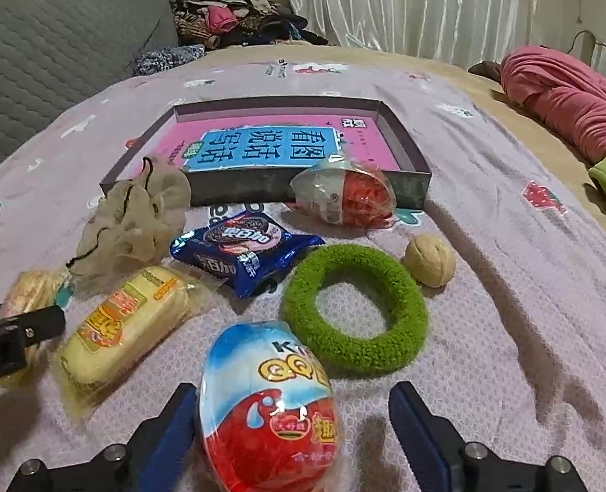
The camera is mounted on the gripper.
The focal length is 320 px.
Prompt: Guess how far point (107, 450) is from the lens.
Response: 0.060 m

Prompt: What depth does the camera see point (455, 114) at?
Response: 0.496 m

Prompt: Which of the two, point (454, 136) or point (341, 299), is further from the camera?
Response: point (454, 136)

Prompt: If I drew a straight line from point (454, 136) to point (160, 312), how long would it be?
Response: 0.439 m

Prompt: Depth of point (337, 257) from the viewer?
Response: 0.178 m

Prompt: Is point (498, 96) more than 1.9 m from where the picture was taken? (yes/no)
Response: no

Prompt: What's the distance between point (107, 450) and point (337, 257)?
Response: 0.146 m

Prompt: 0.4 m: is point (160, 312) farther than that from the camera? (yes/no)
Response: no

